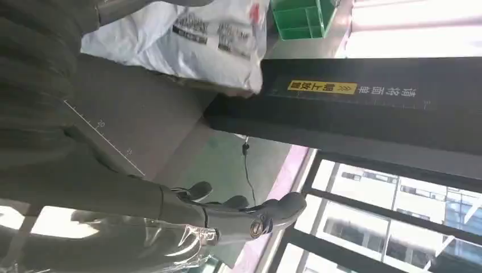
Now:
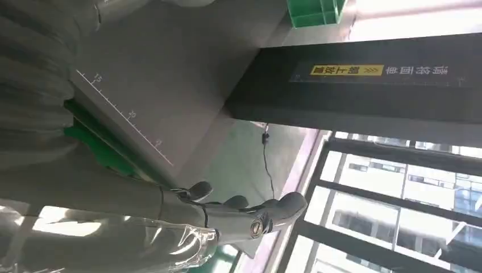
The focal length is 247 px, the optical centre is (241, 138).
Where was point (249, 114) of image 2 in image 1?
[226, 126]
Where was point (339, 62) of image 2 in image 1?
[315, 79]
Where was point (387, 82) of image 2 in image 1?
[358, 101]
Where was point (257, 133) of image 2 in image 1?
[237, 143]
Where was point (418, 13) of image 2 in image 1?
[414, 27]
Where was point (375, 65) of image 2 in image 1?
[349, 84]
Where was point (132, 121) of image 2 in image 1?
[101, 130]
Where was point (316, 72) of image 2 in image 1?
[293, 87]
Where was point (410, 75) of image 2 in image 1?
[381, 96]
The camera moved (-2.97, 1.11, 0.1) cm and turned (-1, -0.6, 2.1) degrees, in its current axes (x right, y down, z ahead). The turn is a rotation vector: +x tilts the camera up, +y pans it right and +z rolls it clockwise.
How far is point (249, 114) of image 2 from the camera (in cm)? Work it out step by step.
Same point in image 1: (226, 126)
Lens distortion: small
Without the rotation = (226, 126) rotated by (1, 0.6, -2.1) degrees = (228, 122)
Shift in x = 228 − 249 = -21 px
Pixels from centre = 228 − 241 = -13 px
Depth = (focal length × move right − pixels from centre × move ahead) ÷ shift = (247 × (-2.97) − (-13) × 0.1) ÷ (-21) = (-733.59 − (-1.3)) ÷ (-21) = -732.29 ÷ (-21) = 34.9 cm
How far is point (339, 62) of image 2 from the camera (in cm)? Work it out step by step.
Same point in image 1: (315, 79)
Lens distortion: small
Without the rotation = (315, 79) rotated by (1, 0.6, -2.1) degrees = (316, 71)
Shift in x = 316 − 339 = -23 px
Pixels from centre = 316 − 241 = 75 px
Depth = (focal length × move right − pixels from centre × move ahead) ÷ shift = (247 × (-2.97) − 75 × 0.1) ÷ (-23) = (-733.59 − 7.5) ÷ (-23) = -741.09 ÷ (-23) = 32.2 cm
